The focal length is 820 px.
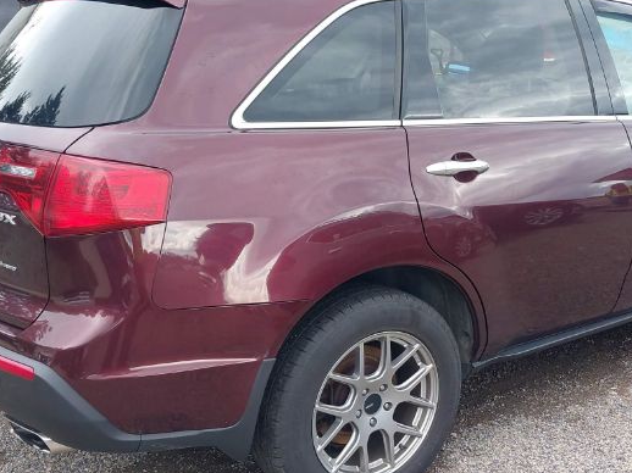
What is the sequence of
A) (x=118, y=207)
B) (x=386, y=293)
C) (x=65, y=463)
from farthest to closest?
(x=65, y=463) > (x=386, y=293) > (x=118, y=207)

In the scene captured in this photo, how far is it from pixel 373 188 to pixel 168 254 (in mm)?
677

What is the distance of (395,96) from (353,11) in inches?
12.0

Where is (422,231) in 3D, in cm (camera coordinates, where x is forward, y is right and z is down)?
(263, 35, -2)

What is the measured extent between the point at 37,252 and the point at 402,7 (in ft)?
4.61

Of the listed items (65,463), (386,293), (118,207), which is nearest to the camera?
(118,207)

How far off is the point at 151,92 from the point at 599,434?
2172mm

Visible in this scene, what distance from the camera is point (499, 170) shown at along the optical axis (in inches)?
112

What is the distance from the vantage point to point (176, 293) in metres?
2.25

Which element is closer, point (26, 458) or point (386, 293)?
point (386, 293)

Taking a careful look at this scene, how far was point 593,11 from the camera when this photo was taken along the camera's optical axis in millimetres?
3297

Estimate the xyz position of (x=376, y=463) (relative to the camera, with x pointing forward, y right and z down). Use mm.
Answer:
(2746, 205, 773)

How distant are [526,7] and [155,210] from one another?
174 cm

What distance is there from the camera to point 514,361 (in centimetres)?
396

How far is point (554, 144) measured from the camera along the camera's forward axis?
302cm

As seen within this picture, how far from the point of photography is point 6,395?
238 cm

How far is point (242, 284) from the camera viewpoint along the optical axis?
2.31m

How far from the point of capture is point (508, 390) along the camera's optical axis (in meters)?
3.62

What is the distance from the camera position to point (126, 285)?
7.29 ft

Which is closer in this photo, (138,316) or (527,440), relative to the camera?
(138,316)

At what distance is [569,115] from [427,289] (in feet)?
3.08

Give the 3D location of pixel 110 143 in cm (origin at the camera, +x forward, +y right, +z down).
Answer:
(225, -55, -25)
